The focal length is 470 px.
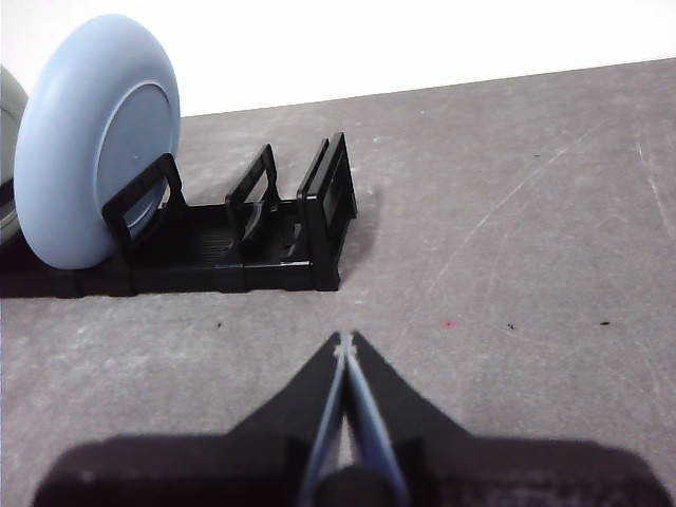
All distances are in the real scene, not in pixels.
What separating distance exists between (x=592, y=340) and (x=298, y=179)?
1.158ft

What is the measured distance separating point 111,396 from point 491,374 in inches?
9.13

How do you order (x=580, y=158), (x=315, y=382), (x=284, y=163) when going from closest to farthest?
(x=315, y=382) → (x=580, y=158) → (x=284, y=163)

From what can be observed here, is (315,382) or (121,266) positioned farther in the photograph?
(121,266)

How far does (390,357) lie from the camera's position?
29.2cm

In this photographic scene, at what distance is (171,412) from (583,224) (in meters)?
0.32

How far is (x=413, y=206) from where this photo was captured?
0.44m

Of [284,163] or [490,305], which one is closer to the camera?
[490,305]

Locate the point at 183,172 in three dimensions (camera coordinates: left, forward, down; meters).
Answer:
(0.208, 0.608, -0.101)

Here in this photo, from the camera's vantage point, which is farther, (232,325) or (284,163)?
(284,163)

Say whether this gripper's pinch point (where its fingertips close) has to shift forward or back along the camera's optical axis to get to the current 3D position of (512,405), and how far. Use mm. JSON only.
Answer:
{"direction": "forward", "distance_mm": 117}

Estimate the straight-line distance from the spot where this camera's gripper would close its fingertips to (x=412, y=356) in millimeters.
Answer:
165

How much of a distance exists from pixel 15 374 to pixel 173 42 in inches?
23.87

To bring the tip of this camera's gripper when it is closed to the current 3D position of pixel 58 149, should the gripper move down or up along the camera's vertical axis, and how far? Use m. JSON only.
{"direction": "up", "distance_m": 0.089}

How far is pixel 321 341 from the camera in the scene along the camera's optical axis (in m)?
0.31

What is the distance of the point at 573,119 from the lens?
0.55 m

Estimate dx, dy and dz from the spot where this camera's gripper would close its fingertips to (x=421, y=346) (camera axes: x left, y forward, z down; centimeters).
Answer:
(-4.7, 16.0, 3.3)

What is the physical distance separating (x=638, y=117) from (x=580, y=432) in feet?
1.40

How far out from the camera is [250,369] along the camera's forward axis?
30.1 centimetres

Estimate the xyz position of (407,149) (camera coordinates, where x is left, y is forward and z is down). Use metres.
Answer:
(-0.071, 0.556, -0.120)

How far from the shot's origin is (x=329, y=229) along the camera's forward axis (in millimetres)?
348

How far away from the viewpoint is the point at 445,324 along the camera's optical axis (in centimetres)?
30.7

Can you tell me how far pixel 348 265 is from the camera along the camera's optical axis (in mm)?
379

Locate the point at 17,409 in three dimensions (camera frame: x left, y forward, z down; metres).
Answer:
(0.208, 0.302, 0.100)

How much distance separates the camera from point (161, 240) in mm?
428

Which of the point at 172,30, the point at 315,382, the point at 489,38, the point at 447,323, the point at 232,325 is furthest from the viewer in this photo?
the point at 172,30

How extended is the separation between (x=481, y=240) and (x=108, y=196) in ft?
0.94
